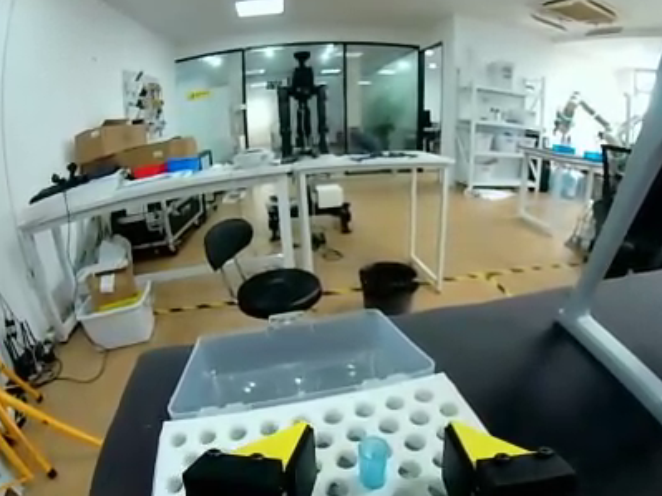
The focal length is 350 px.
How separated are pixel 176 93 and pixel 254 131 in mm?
1502

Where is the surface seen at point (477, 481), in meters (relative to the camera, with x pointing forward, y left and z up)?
(0.063, -0.033, -0.053)

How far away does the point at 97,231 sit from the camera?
7.898ft

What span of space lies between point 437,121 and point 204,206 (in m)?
3.928

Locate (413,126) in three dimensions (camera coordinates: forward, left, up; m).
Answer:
(5.676, -1.352, 2.103)

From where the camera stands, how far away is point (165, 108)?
4.427 meters

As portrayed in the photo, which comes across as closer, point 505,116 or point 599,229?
point 599,229

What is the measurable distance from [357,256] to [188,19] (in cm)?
402.8

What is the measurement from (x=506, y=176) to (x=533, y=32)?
2.338m

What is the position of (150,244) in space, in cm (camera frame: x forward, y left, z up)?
(265.1, 150.0, 6.9)

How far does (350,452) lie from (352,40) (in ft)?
19.457

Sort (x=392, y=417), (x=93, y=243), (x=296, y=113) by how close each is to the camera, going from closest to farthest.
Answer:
1. (x=392, y=417)
2. (x=93, y=243)
3. (x=296, y=113)

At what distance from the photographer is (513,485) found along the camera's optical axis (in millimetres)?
56

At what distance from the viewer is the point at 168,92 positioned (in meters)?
4.530

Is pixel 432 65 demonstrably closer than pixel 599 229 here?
No

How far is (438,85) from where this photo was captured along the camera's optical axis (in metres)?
4.946

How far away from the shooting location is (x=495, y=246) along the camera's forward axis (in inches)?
100.07

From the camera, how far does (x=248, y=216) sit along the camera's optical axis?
12.124 feet

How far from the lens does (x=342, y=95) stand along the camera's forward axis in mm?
5367

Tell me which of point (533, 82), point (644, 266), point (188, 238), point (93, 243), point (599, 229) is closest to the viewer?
point (644, 266)

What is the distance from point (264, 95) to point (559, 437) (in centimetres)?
583.6

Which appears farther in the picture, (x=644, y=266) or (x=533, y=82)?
(x=533, y=82)

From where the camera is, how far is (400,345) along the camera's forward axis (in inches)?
8.01
